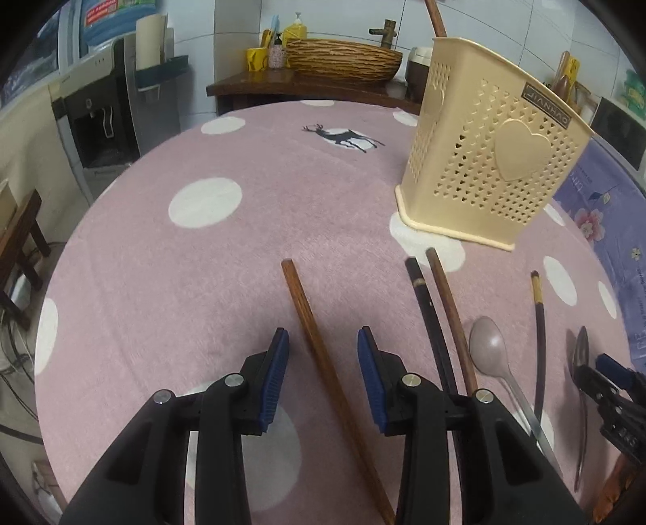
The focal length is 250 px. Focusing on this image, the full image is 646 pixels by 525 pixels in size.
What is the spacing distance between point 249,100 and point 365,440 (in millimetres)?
831

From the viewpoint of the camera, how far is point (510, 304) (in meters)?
0.161

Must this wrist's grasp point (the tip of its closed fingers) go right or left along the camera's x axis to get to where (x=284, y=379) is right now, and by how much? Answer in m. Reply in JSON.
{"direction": "left", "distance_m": 0.020}

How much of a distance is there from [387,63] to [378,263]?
0.720 m

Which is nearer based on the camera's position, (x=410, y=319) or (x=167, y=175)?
(x=410, y=319)

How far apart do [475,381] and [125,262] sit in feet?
0.842

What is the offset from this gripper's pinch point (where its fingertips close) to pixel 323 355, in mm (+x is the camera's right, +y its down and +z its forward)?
(0, 10, -5)

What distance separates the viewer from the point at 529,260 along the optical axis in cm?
19.8

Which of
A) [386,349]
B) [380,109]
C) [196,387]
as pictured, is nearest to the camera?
[196,387]

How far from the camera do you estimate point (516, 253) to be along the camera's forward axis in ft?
0.656

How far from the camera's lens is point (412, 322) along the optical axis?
145 millimetres

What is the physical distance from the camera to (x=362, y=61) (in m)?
0.501

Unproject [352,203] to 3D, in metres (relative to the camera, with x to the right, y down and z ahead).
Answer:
(0.025, -0.058, 0.208)

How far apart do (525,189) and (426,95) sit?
0.110 m

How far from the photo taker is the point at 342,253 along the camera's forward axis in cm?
17.2

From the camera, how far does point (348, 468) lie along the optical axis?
9.1cm

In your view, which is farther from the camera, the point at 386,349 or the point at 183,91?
the point at 183,91

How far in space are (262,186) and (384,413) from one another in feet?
0.669

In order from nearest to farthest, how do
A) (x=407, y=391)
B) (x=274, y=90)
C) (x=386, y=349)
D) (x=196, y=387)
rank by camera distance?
(x=407, y=391) → (x=196, y=387) → (x=386, y=349) → (x=274, y=90)

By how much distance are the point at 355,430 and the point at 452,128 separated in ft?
0.604

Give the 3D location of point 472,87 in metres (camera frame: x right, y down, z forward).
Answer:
(0.089, -0.109, 0.096)

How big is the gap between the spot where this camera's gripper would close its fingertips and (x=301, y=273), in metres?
0.045

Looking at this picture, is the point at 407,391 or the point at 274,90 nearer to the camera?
the point at 407,391

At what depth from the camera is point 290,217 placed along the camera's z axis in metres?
0.189

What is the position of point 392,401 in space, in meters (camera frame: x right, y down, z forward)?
(0.022, 0.041, 0.068)

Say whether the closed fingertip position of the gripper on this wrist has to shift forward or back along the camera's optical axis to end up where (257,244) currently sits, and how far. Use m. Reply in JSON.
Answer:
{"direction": "forward", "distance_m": 0.038}

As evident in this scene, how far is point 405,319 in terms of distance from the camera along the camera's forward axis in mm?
145
